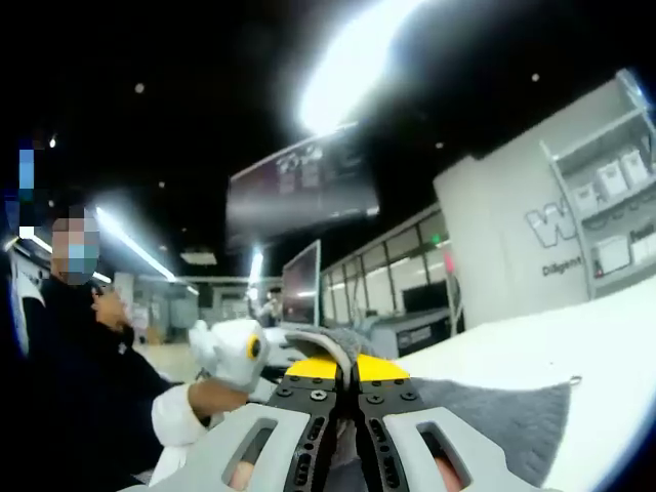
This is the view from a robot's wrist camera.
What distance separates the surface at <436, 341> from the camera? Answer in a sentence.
The distance between the lens and the surface at <436, 341> is 227.2 cm.
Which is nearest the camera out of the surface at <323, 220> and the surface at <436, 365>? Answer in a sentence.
Of the surface at <436, 365> and the surface at <323, 220>, the one nearer the lens is the surface at <436, 365>.
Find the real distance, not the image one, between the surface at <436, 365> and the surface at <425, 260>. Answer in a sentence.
The Euclidean distance from the surface at <436, 365> to the surface at <425, 260> measures 354.9 cm.
